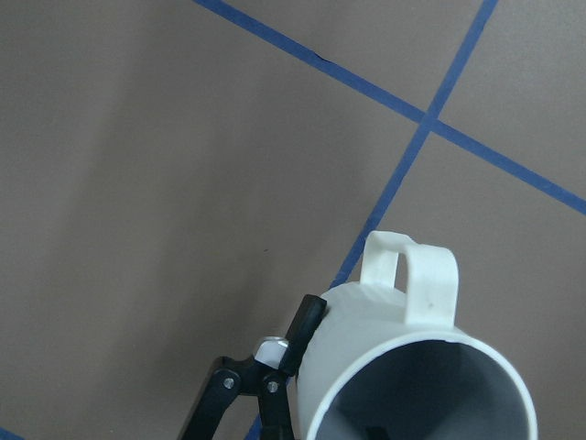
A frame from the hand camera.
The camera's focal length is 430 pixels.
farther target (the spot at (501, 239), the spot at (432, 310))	The spot at (501, 239).
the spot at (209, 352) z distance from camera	35.1 centimetres.
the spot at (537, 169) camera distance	33.5 centimetres.
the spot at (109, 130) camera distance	32.8 centimetres.
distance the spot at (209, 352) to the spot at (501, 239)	25.4 centimetres.
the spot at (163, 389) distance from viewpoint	35.5 centimetres.
